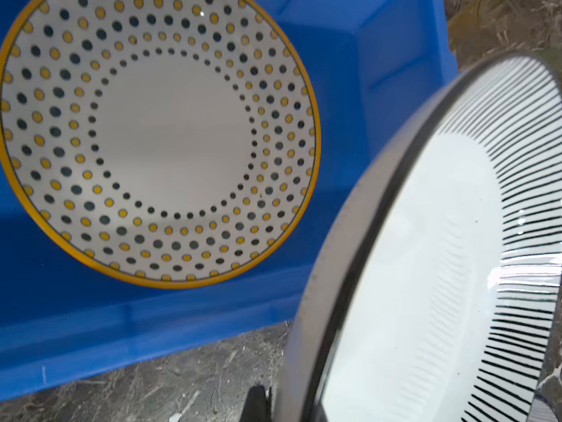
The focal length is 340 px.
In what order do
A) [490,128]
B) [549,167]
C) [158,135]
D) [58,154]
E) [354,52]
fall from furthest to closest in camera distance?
[354,52] > [158,135] > [58,154] > [549,167] > [490,128]

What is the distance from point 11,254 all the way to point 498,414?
305 mm

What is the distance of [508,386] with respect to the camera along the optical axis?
0.19m

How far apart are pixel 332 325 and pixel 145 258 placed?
0.18 metres

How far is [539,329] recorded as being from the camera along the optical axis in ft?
0.62

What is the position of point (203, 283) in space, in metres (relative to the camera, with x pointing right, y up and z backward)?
(-0.049, -0.043, -0.215)

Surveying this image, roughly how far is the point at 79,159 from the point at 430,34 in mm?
279

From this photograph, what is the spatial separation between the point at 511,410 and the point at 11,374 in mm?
247

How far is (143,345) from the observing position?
6.44 inches

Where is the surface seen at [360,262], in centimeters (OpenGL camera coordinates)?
(1.5, -0.9, -6.3)

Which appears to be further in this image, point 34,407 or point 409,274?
point 34,407

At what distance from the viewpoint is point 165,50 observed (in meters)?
0.25

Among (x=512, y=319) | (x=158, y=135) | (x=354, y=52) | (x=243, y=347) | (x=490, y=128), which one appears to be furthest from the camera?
(x=354, y=52)

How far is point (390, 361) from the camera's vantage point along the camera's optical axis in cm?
15.0

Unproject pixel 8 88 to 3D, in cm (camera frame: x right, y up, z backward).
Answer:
(-15.1, 6.3, -18.8)

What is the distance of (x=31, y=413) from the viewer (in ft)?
0.73

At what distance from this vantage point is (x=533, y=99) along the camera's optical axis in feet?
0.43

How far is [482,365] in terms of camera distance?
0.19 m

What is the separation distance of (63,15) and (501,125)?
0.24 metres

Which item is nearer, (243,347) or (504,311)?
(504,311)

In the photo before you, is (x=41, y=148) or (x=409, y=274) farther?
(x=41, y=148)

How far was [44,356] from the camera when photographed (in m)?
0.15
